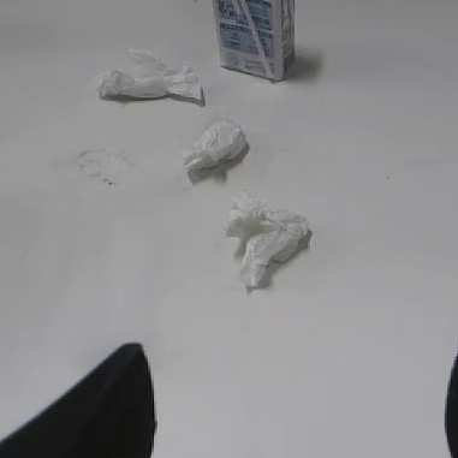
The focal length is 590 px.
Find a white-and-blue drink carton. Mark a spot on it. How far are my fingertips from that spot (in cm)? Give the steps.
Where the fingertips would meet: at (304, 390), depth ≈ 12.1 cm
White-and-blue drink carton: at (255, 35), depth ≈ 51.4 cm
Ahead = object depth - fingertip depth = 51.4 - 12.1 = 39.3 cm
Right of the fingertips ≈ -4.6 cm
Down from the fingertips ≈ -22.6 cm
Distance = √(ahead² + right² + down²) = √(39.3² + (-4.6)² + (-22.6)²) = 45.6 cm
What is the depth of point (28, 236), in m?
0.424
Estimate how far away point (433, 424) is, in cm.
33.6
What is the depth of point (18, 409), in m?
0.340
